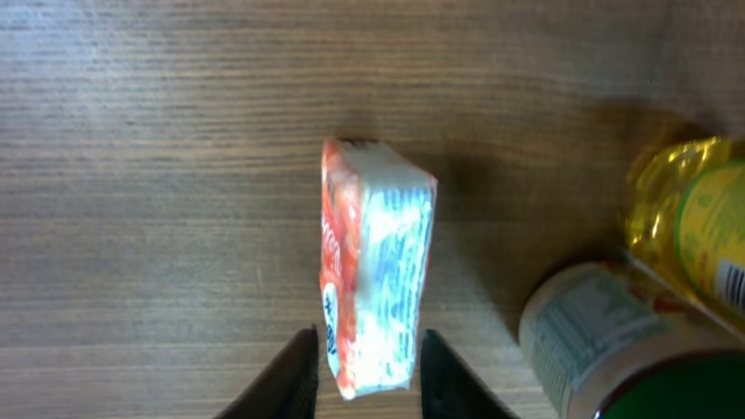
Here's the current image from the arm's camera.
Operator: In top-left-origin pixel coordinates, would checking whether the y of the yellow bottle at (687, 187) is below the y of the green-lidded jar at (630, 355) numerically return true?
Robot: yes
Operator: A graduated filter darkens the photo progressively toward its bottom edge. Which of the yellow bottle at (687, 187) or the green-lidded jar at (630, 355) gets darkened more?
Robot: the green-lidded jar
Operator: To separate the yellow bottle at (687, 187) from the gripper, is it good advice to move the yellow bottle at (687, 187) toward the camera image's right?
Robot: yes
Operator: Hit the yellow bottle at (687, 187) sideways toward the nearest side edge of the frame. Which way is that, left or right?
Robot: right
